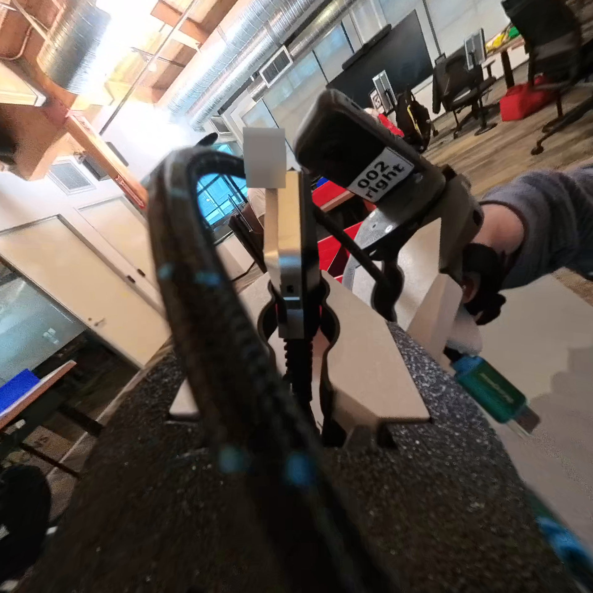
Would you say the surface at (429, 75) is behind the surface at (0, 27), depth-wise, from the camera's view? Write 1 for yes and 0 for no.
1

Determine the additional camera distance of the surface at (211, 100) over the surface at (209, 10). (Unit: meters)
Approximately 0.88 m

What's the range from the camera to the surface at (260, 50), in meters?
Approximately 4.15 m

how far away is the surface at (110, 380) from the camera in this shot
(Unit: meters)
Approximately 3.44 m

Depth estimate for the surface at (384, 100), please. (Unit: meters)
Approximately 2.41 m

